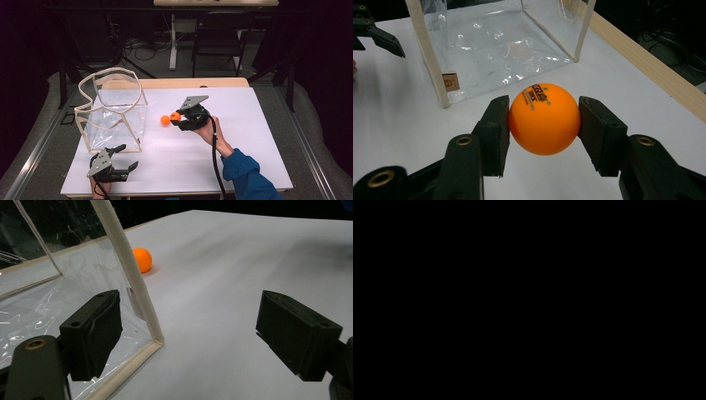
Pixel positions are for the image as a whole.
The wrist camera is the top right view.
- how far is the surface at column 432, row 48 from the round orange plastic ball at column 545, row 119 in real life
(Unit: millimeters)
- It comes to 177 mm.
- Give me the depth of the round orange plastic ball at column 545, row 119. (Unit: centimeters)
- Depth: 7.0 cm.
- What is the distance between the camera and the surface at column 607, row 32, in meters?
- Its depth is about 0.446 m.
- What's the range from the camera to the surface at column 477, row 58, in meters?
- Estimated at 0.329 m.
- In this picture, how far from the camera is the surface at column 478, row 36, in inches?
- Its depth is about 14.5 in.
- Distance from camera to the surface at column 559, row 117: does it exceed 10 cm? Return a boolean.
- False
